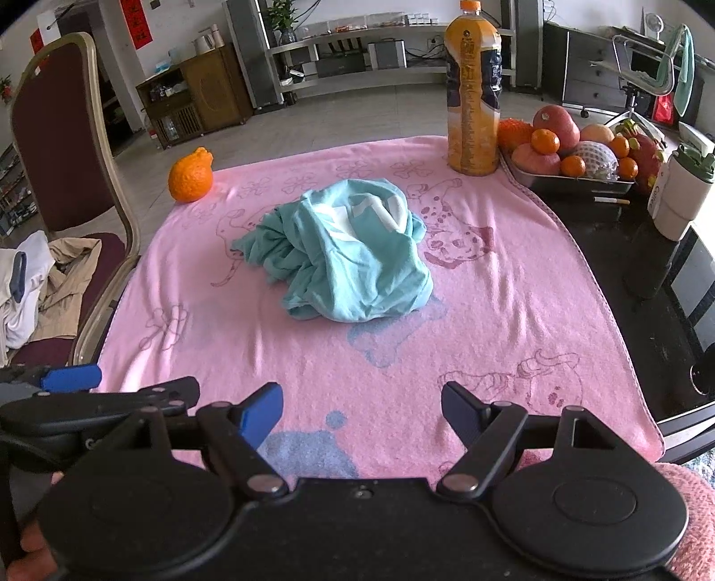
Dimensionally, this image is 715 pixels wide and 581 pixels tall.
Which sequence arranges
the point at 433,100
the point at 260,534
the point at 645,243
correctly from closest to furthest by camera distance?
the point at 260,534
the point at 645,243
the point at 433,100

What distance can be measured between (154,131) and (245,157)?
4.156 ft

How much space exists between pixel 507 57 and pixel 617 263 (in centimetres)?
213.1

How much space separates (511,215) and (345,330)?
292 mm

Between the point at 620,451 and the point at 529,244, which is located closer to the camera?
the point at 620,451

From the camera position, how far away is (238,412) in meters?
0.09

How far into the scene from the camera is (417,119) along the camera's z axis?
1.60 metres

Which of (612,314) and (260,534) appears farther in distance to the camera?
(612,314)

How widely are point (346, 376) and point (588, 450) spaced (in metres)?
0.28

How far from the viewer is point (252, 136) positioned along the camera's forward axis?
1.82 meters

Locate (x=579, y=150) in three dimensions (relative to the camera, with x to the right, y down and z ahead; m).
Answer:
(0.353, -0.259, 0.417)

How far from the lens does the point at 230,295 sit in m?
0.42

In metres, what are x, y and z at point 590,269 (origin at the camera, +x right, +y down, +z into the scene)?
(0.292, -0.050, 0.356)

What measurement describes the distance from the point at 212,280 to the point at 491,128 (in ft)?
1.58

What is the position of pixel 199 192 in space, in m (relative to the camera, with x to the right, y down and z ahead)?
(-0.334, -0.235, 0.584)

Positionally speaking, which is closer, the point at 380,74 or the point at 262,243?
the point at 262,243

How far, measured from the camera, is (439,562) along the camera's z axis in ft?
0.12

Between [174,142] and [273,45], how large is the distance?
1081mm

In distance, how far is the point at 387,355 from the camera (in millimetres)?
331

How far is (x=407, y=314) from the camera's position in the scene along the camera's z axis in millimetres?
357

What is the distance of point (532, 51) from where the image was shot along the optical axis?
4.961 feet

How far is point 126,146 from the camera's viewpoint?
2641 millimetres

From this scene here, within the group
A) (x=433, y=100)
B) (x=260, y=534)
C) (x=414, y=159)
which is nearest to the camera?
(x=260, y=534)
